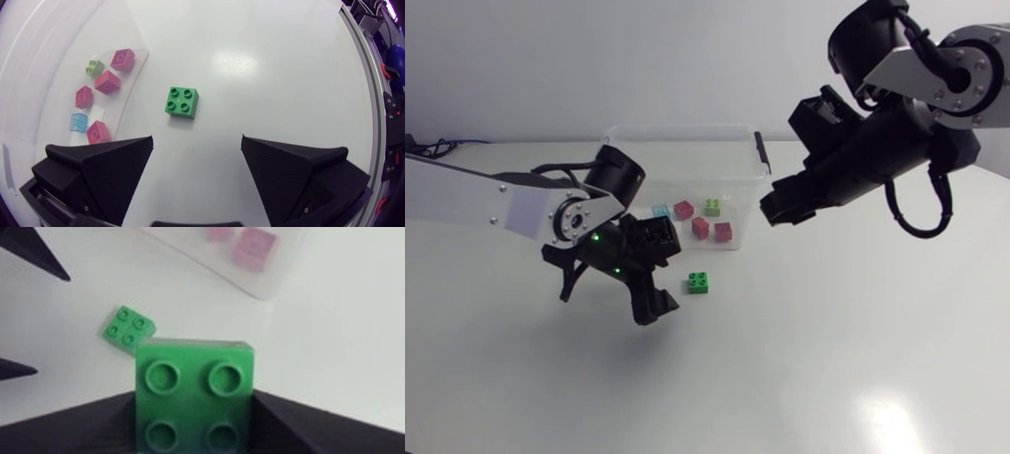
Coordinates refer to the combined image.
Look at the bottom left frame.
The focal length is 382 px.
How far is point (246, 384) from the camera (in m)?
0.095
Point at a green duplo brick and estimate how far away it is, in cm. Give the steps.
Location: (198, 401)
Edges: (136, 397), (251, 397)
Size in the image = 251 - 136 = 115 px
True size ~ 3.0 cm
Distance = focal length * true size / size in the image = 382 * 3.0 / 115 = 10.0 cm
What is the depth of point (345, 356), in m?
0.307
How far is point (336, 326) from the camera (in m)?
0.319
